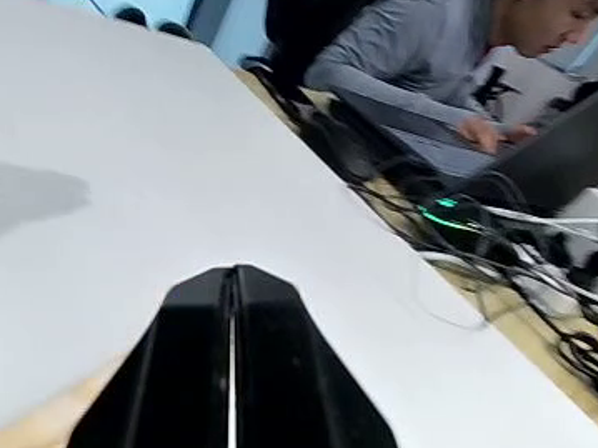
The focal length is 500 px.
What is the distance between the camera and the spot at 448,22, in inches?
~39.0in

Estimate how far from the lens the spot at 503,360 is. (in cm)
~42.8cm

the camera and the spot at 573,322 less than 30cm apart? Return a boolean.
false

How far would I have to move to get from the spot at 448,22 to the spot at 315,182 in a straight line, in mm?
~626mm

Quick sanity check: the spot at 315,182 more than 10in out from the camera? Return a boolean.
true

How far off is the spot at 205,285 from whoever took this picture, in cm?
~8.6cm

